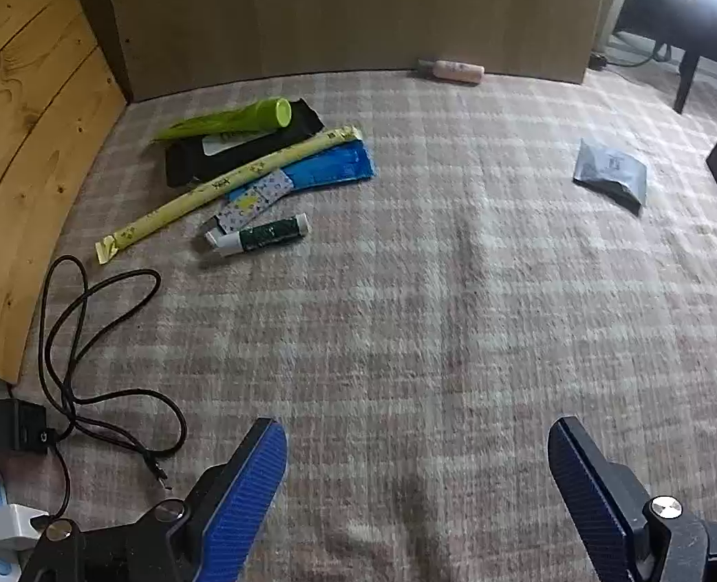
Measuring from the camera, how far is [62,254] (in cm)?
36.4

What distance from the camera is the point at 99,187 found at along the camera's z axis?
1.328ft

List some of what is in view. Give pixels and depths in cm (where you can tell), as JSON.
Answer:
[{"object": "dark green tube", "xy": [260, 238], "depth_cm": 33.2}, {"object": "black cable", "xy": [73, 360]}, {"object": "blue packet", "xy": [327, 165], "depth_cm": 37.5}, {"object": "yellow strip", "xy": [223, 186], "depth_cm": 36.0}, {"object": "pink bottle", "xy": [448, 70], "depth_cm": 43.7}]

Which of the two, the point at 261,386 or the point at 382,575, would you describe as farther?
the point at 261,386

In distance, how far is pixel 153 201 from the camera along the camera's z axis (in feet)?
1.257

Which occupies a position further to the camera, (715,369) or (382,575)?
(715,369)

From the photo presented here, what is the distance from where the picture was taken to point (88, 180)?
0.414 metres

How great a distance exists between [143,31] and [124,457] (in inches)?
17.80

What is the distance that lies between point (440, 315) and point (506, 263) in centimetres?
7.3

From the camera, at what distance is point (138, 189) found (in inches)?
15.50

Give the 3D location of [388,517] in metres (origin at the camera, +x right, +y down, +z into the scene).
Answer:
(0.015, 0.142, 0.239)

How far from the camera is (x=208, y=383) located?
0.292 meters

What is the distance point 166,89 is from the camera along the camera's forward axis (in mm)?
465

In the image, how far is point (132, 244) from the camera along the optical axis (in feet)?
1.172

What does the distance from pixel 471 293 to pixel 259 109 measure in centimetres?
25.4

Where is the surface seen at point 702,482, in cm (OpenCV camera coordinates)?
(25.6, 14.7, 21.7)

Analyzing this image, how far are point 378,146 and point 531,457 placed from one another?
0.307 metres

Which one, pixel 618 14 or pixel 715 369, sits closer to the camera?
pixel 715 369
